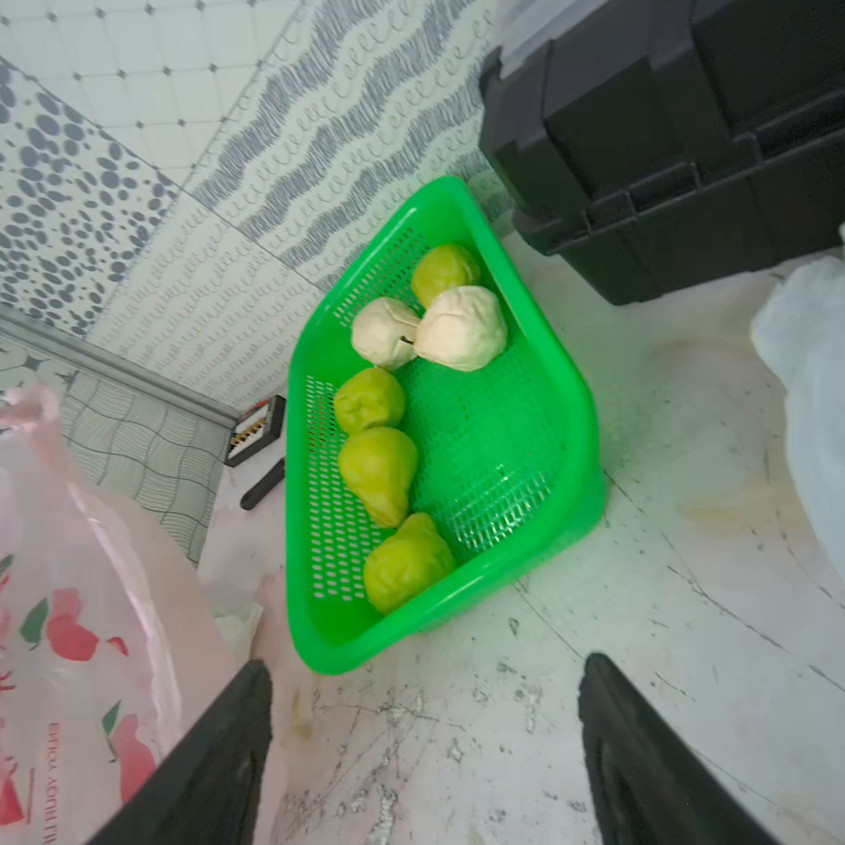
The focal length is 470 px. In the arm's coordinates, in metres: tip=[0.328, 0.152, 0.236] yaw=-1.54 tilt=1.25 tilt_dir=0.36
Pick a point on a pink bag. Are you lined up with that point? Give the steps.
Pink bag: pixel (43, 555)
Spot straight below the gripper: (747, 754)
Gap right in the image: about -0.293 m
Gap up in the image: about 0.093 m
Image right, in the arm's axes = (cos(yaw), sin(yaw)) = (cos(-1.54), sin(-1.54)) = (0.031, -1.000)
Image up, in the arm's axes = (-sin(yaw), cos(yaw)) = (1.000, 0.031)
Move = gap right * image right + gap up * image up = -0.293 * (0.031, -1.000) + 0.093 * (1.000, 0.031) = (0.084, 0.296) m
Target = tip + move = (0.328, 0.152) + (0.084, 0.296) = (0.412, 0.448) m
Distance to move = sqrt(0.084^2 + 0.296^2) = 0.308 m
Lined up (within 0.02 m)? 0.308 >= 0.02, so no
